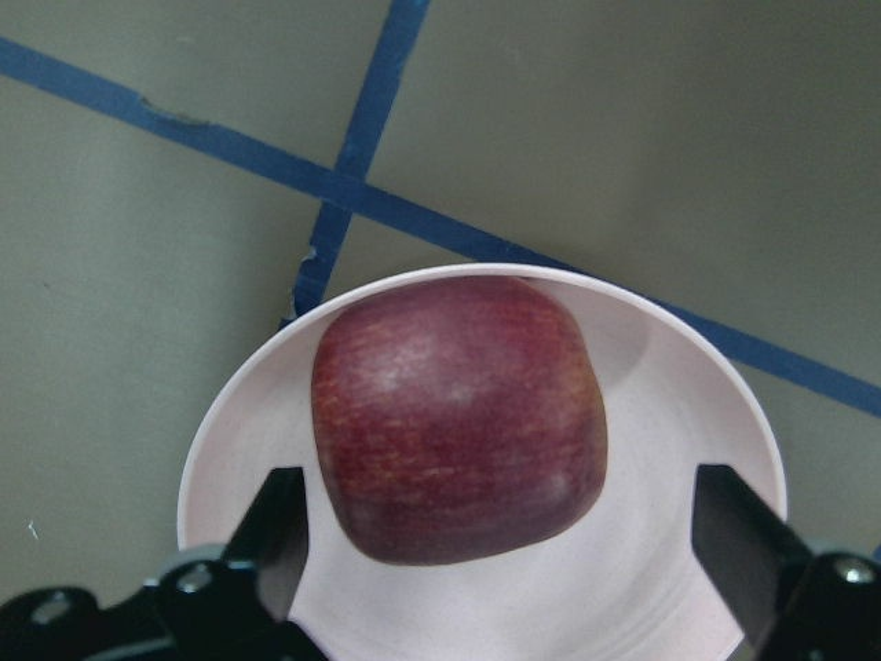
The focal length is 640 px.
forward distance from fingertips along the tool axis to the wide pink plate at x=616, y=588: 6.9 cm.
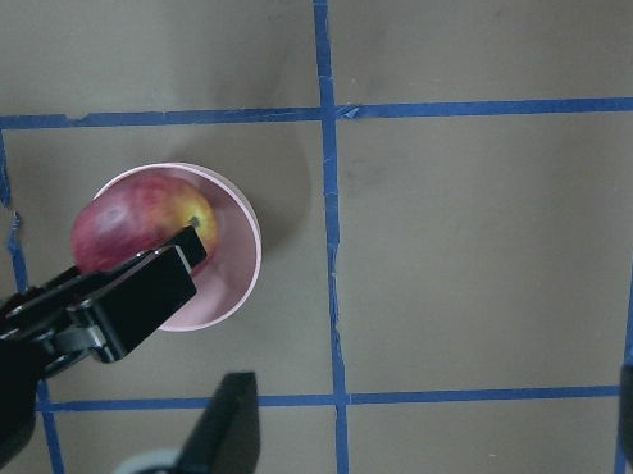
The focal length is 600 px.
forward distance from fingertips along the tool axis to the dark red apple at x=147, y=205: 20.1 cm.
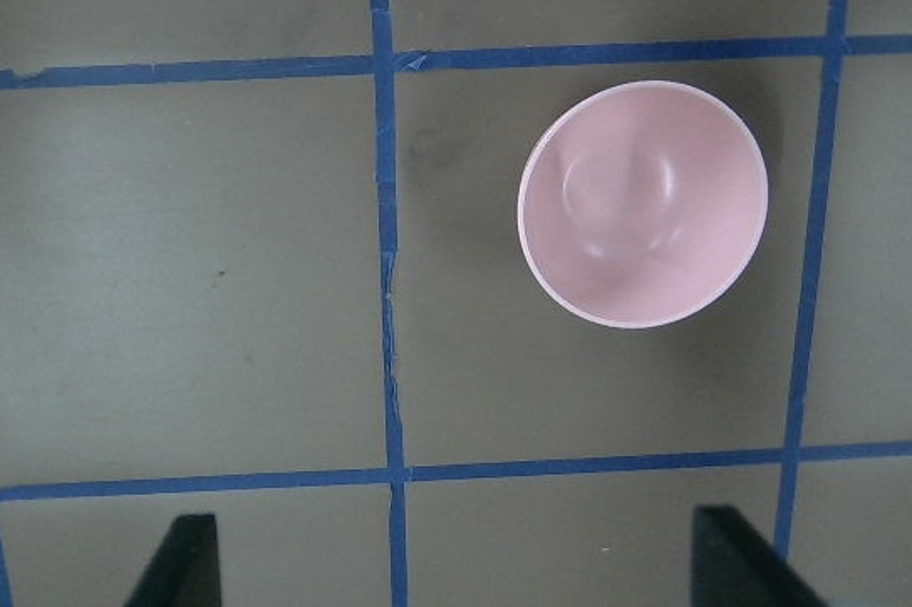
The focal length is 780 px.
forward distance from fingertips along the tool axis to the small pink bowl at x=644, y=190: 26.6 cm.
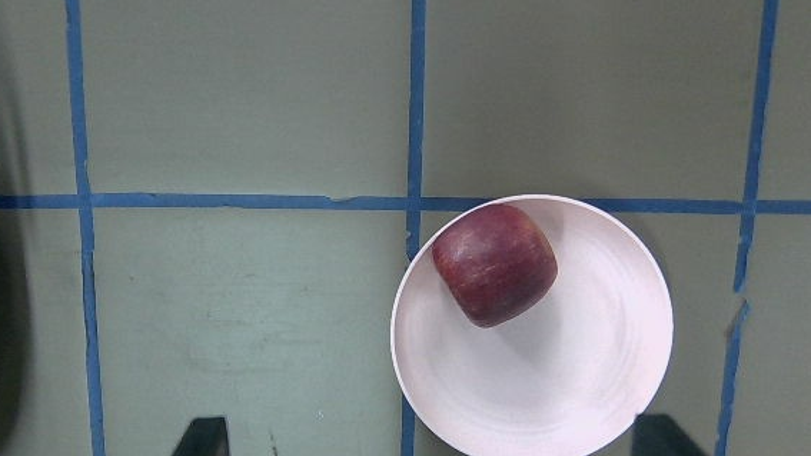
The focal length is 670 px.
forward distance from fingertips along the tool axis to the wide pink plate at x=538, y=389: 32.3 cm.
